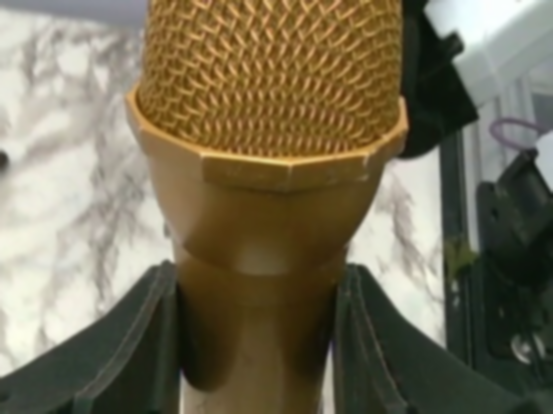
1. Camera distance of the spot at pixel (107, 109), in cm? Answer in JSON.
{"result_cm": 69.8}
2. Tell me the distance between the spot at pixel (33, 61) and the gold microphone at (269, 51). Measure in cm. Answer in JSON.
{"result_cm": 71.5}
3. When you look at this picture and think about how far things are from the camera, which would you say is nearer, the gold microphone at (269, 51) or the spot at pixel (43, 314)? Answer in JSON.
{"result": "gold microphone at (269, 51)"}
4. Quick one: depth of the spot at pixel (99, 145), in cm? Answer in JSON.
{"result_cm": 66.6}
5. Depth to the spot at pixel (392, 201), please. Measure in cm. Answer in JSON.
{"result_cm": 65.6}
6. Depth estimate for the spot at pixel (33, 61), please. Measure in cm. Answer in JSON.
{"result_cm": 73.2}
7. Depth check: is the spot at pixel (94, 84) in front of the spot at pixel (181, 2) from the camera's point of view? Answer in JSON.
{"result": false}
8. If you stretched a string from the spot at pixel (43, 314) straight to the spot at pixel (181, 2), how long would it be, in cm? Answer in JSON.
{"result_cm": 51.0}
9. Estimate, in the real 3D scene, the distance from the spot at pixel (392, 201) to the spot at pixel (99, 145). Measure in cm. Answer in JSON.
{"result_cm": 31.6}
